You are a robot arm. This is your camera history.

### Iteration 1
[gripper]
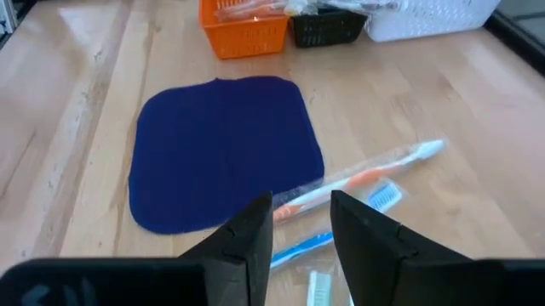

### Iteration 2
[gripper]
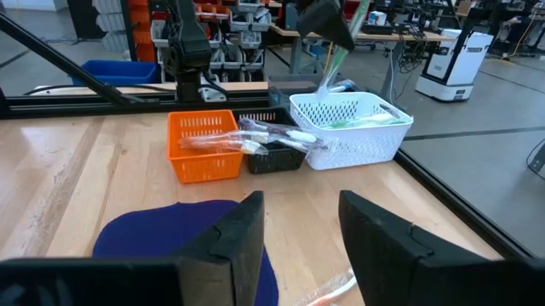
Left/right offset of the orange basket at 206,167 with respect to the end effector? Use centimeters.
11.0 to the left
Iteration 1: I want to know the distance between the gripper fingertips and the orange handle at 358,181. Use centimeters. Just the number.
16.2
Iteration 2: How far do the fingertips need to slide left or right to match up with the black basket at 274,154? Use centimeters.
1.0 to the left
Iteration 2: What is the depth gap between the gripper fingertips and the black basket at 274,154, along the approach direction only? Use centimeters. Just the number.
30.5
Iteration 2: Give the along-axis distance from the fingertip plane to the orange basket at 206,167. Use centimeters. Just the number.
27.6
